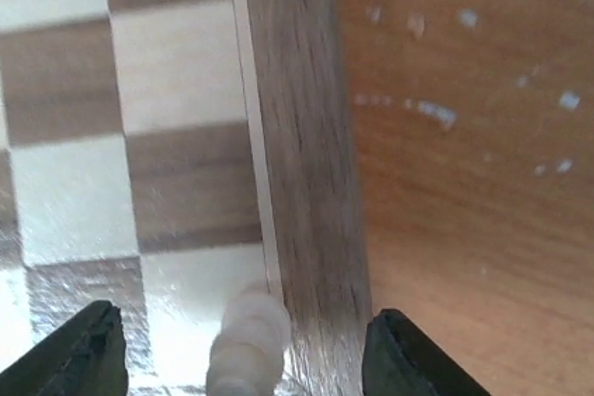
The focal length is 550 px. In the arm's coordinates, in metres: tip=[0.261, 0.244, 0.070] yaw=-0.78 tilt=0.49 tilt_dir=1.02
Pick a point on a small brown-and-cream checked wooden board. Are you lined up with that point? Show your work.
Small brown-and-cream checked wooden board: at (28, 153)
Going straight down, the gripper lands at: (270, 276)
Error right in the image ≈ -0.061 m
Error up in the image ≈ 0.030 m
Image right, in the arm's axes = (cos(yaw), sin(yaw)) = (cos(-0.78), sin(-0.78)) = (0.711, -0.703)
Image up, in the arm's axes = (-sin(yaw), cos(yaw)) = (0.703, 0.711)
Move = error right · image right + error up · image up = -0.061 · (0.711, -0.703) + 0.030 · (0.703, 0.711) = (-0.022, 0.064) m
Goal = tip + move = (0.261, 0.244) + (-0.022, 0.064) = (0.239, 0.308) m
Length of the move = √((-0.022)² + 0.064²) = 0.068 m
Lined up (within 0.02 m)? 0.068 ≥ 0.02, so no
